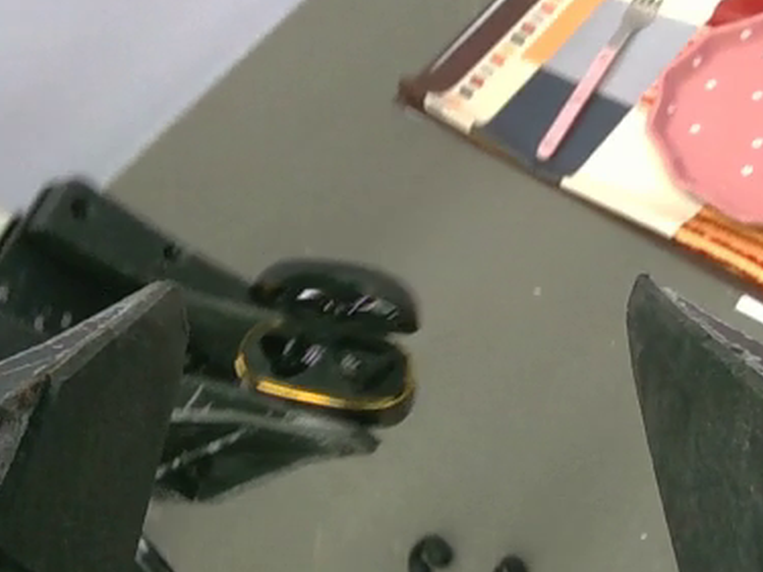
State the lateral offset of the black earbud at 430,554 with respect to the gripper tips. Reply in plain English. The sideways correction needed to align the end effector with the black earbud at 430,554 is 6 millimetres right.
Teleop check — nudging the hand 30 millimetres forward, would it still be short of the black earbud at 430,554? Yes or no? Yes
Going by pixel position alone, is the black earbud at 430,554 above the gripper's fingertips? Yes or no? No.
